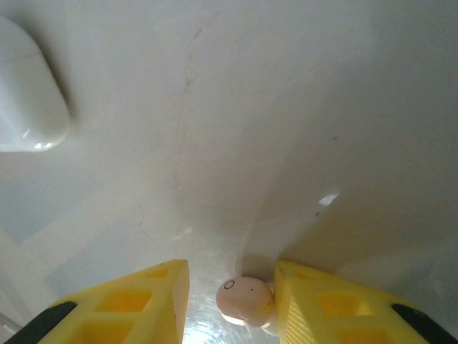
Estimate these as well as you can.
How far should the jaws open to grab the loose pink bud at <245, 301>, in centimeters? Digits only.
2.0
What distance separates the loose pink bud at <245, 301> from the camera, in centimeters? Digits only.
8.8
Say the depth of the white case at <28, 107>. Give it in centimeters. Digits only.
8.8
